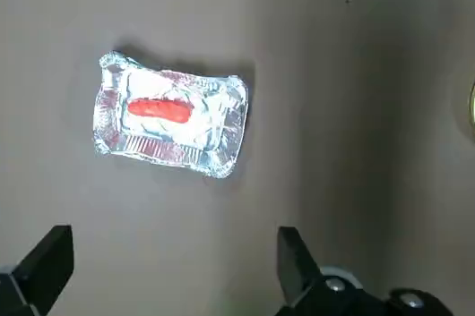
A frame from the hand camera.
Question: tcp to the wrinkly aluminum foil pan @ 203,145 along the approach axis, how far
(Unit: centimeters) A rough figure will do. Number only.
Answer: 39

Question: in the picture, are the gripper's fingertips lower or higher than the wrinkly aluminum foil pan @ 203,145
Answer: lower

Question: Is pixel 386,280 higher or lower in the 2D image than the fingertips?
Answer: lower

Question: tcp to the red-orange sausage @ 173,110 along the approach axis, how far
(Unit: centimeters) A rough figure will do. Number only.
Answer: 38

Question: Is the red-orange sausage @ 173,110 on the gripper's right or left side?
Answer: left

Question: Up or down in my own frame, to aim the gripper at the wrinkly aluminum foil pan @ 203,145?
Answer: down

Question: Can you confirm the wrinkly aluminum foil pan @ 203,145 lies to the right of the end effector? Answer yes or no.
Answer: yes

